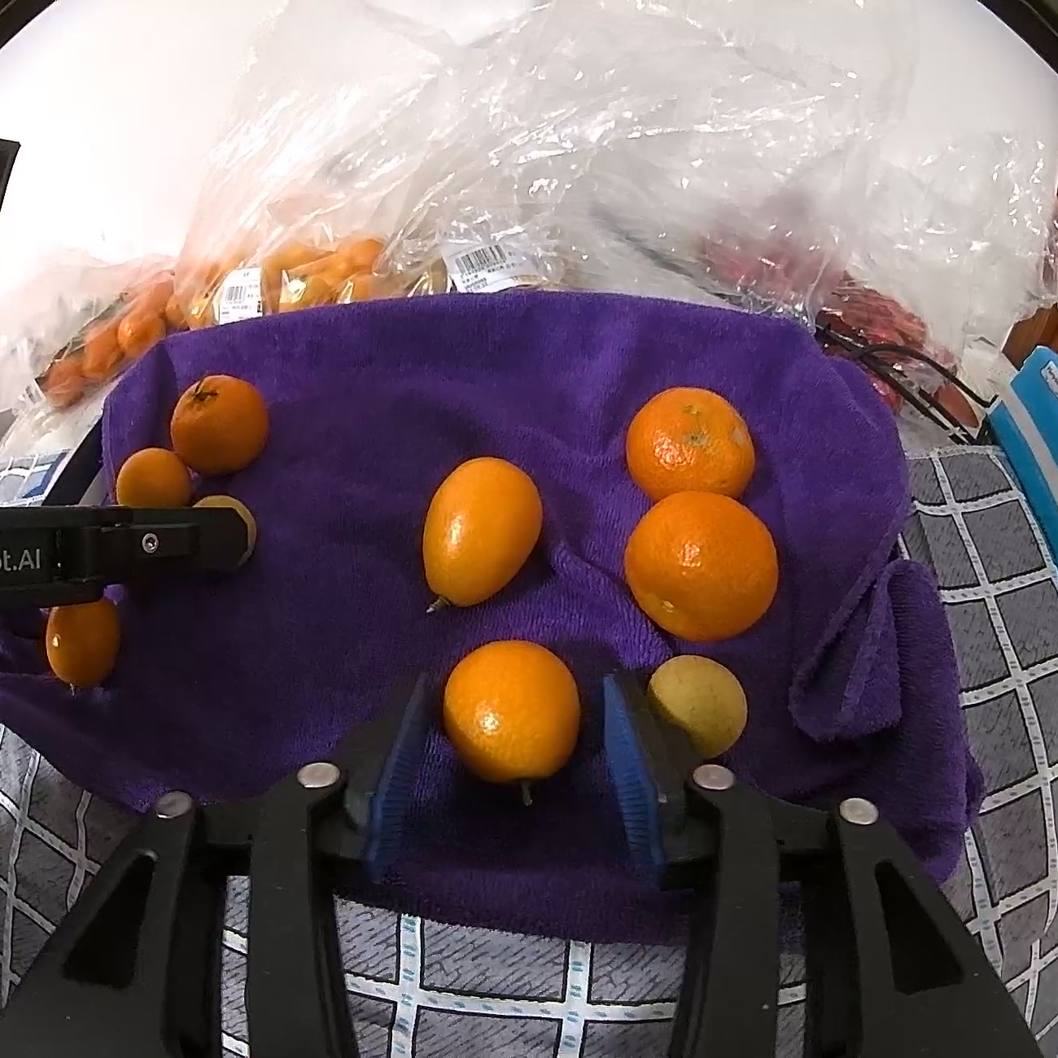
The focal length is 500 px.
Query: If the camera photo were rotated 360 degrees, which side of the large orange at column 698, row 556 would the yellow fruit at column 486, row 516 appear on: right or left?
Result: left
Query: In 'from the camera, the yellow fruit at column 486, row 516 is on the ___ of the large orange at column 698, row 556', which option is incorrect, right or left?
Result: right
